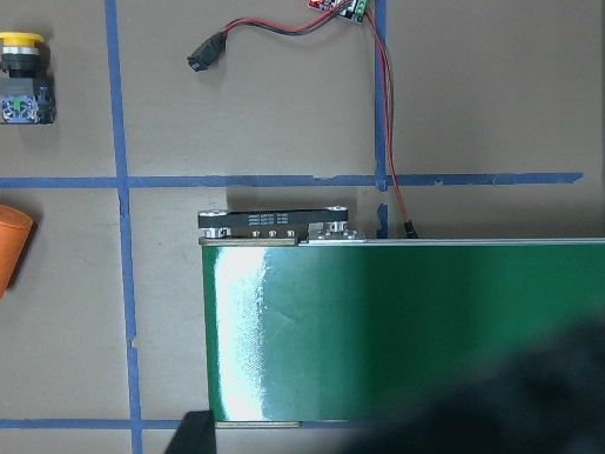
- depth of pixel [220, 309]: 45.2 centimetres.
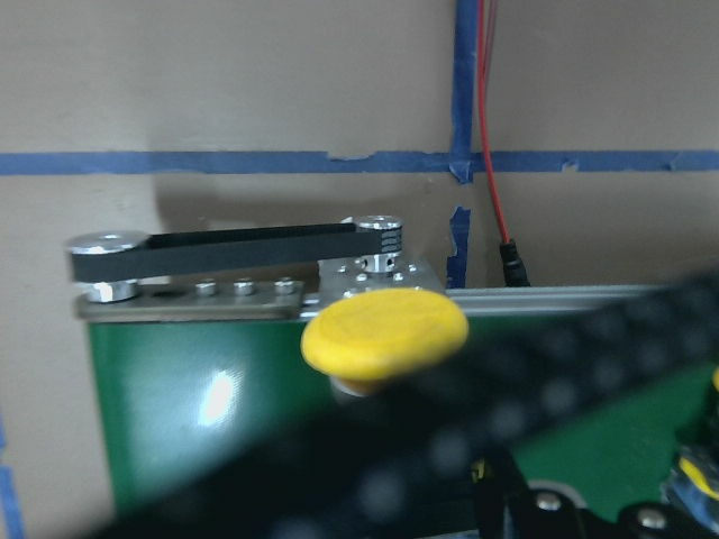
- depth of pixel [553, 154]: 24.6 centimetres.
